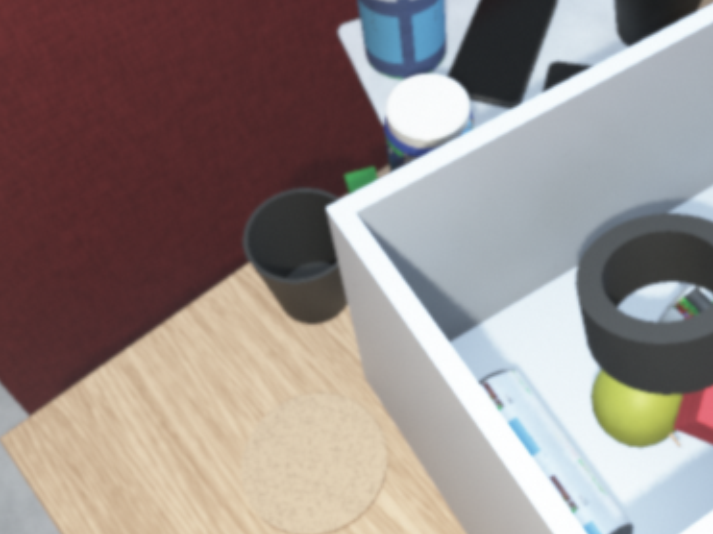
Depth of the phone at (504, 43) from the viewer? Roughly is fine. 92 cm
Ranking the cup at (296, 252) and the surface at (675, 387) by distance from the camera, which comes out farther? the cup at (296, 252)
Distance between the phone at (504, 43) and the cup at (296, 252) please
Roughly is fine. 28 cm
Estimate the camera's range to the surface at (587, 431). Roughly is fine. 73 cm
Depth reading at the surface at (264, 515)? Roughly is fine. 73 cm
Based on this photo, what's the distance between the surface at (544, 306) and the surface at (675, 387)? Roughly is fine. 18 cm
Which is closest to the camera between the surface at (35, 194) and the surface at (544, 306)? the surface at (544, 306)
